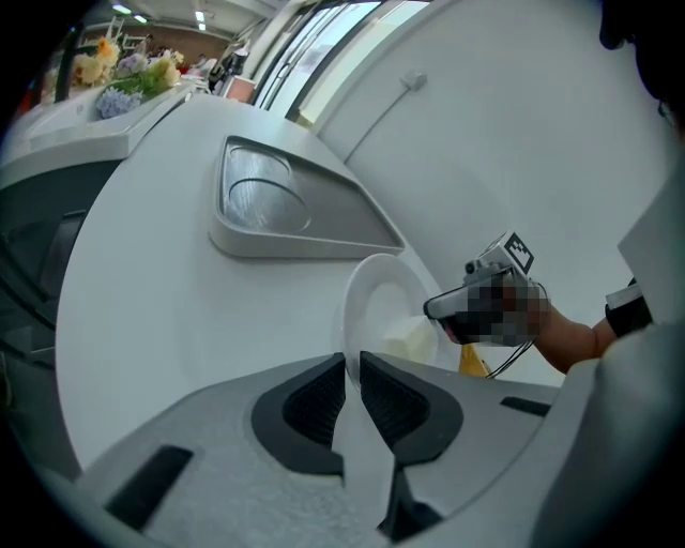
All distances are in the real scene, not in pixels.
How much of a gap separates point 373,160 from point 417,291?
2.259ft

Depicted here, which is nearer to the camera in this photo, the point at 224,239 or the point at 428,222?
the point at 224,239

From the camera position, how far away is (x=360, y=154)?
64.9 cm

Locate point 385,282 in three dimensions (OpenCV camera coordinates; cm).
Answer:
(4.0, 0.8, 15.7)

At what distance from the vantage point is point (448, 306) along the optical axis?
16.8 centimetres

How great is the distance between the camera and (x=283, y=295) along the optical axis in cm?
13.6

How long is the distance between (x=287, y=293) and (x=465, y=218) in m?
0.61

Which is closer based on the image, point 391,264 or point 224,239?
point 224,239

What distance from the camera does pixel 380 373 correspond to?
3.29 inches

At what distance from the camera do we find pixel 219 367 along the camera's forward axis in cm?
7.8

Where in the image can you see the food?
(413, 340)

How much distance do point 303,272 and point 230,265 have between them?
0.227 feet

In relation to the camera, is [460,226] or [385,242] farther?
[460,226]

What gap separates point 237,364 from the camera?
0.283 ft

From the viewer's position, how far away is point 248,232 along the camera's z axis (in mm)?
108

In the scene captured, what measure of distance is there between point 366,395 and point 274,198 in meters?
0.21

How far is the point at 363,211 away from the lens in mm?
324

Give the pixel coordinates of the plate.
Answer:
(375,306)

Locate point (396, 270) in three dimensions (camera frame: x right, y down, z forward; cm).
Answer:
(5.1, -0.4, 15.9)
